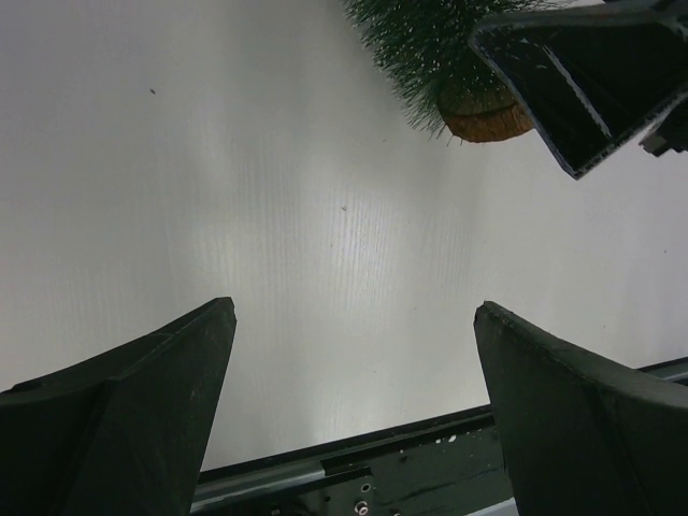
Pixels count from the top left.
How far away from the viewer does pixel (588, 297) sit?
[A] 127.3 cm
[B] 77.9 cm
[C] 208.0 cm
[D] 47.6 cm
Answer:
D
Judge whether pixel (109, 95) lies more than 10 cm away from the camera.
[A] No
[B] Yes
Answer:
B
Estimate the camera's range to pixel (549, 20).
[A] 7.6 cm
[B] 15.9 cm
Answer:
B
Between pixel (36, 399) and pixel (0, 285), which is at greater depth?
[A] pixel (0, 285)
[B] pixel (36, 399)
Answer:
A
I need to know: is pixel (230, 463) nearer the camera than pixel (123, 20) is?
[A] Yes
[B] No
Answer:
B
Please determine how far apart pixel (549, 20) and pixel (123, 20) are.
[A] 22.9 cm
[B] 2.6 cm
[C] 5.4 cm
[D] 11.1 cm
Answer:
A
